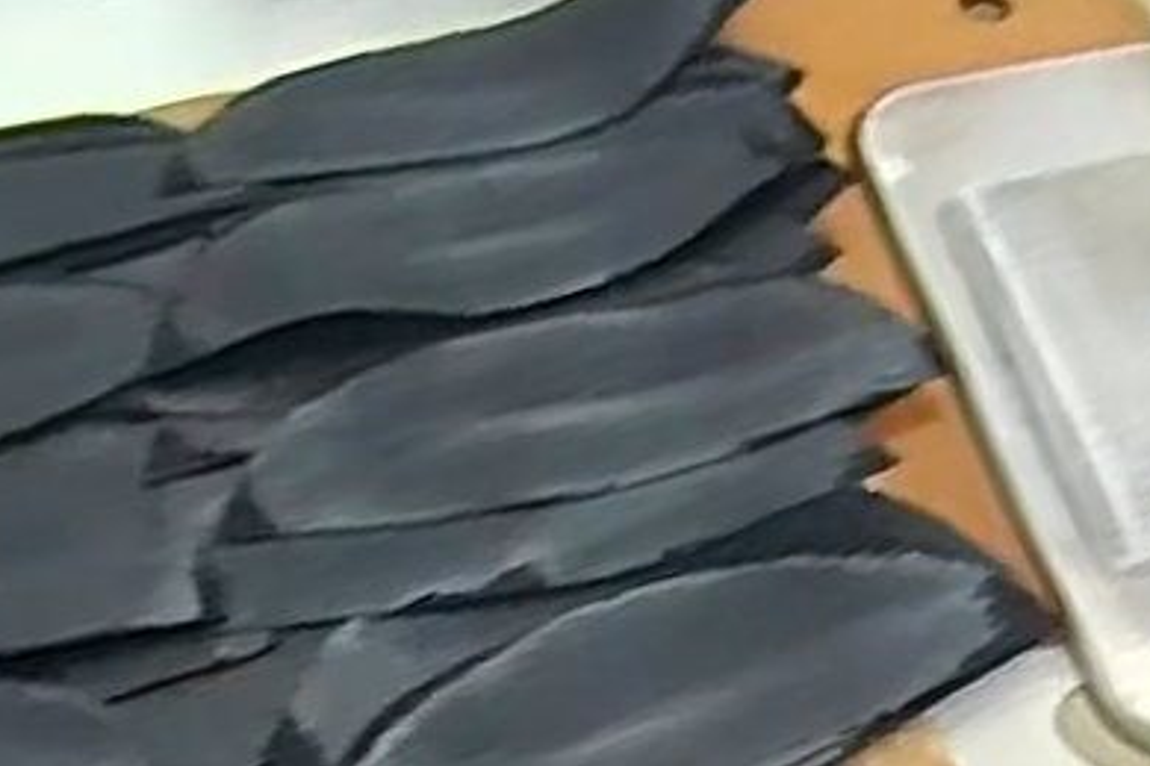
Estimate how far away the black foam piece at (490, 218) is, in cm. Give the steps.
Edge pixels: (167, 313), (809, 146)
Physical size ≈ 15.0 cm
Size in pixels = √((809 − 167)² + (313 − 146)²) = 663 px
Focal length ≈ 1830 px
Distance = focal length × physical size / size in pixels = 1830 × 15.0 / 663 = 41.4 cm
